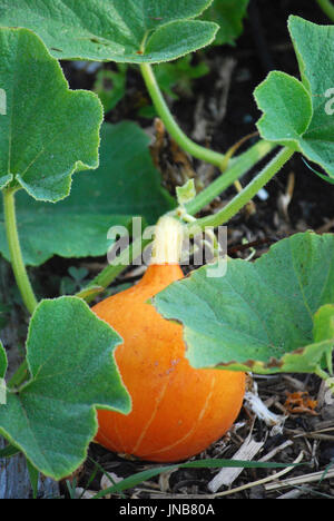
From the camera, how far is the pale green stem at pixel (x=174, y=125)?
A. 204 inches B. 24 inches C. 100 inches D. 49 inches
D
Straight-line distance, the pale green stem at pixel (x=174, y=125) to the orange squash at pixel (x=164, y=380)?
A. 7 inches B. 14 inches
B
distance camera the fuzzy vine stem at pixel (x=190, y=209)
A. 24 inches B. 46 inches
B
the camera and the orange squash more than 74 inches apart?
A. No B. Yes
A
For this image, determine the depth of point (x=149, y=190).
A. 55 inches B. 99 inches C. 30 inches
A
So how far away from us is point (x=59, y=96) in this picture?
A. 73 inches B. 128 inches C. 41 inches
C
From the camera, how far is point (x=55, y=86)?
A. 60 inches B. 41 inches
B
